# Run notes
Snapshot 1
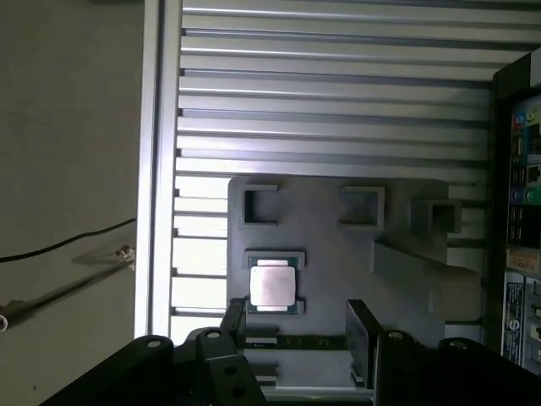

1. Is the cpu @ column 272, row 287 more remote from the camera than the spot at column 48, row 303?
No
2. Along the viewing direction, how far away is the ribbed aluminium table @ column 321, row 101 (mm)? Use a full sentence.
The z-distance from the camera to the ribbed aluminium table @ column 321, row 101 is 331 millimeters.
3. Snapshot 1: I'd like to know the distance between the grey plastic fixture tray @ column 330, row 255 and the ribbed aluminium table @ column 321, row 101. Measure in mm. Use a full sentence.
In the real scene, the grey plastic fixture tray @ column 330, row 255 and the ribbed aluminium table @ column 321, row 101 are separated by 152 millimeters, point to point.
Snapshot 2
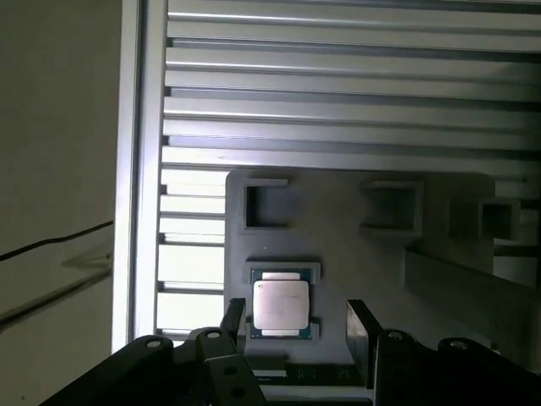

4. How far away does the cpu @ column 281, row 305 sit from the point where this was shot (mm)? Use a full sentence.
The distance from the camera to the cpu @ column 281, row 305 comes out to 252 millimeters.
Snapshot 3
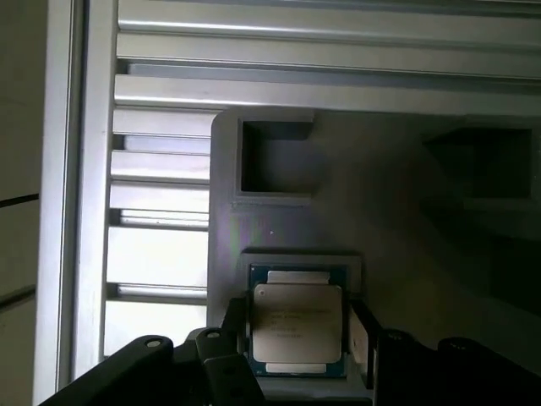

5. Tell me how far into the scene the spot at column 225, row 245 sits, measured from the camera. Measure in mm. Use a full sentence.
The z-distance from the camera to the spot at column 225, row 245 is 169 millimeters.
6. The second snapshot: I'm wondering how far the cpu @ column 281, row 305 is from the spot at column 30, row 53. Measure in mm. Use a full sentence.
The straight-line distance between the spot at column 30, row 53 and the cpu @ column 281, row 305 is 1279 millimeters.
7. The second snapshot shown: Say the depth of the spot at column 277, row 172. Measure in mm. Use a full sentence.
The spot at column 277, row 172 appears at a camera distance of 267 millimeters.
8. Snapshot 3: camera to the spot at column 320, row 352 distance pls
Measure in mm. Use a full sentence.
From the lens, the spot at column 320, row 352 is about 157 millimeters away.
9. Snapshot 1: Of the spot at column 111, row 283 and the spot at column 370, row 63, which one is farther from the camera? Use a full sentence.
Depth comparison of the spot at column 370, row 63 and the spot at column 111, row 283: the farther is the spot at column 111, row 283.
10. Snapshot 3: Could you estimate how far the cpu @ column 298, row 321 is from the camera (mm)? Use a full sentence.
The depth of the cpu @ column 298, row 321 is 157 millimeters.
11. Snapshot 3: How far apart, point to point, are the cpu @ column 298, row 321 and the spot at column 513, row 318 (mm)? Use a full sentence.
The cpu @ column 298, row 321 and the spot at column 513, row 318 are 114 millimeters apart.
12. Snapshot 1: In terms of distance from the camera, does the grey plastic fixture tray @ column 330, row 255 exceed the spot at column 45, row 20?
No
